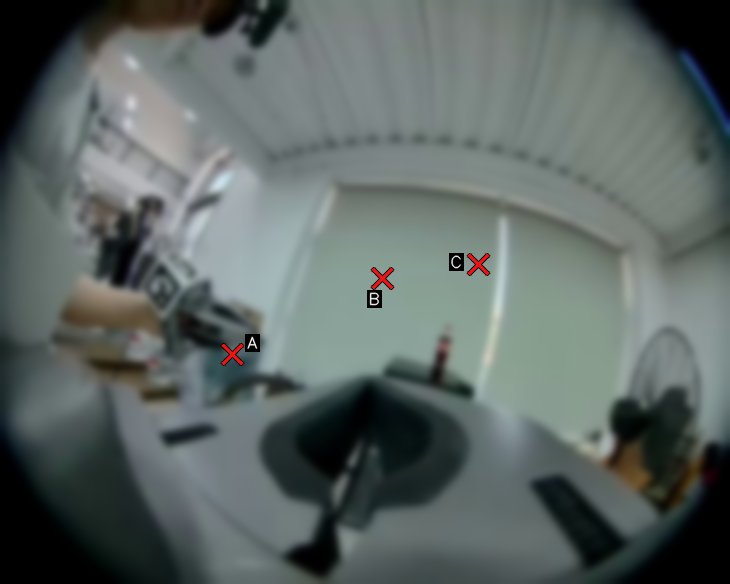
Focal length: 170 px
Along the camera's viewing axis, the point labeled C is 1.3 m out.
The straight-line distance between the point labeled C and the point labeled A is 2.0 m.
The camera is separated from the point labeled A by 1.0 m.
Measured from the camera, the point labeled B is 1.4 m away.
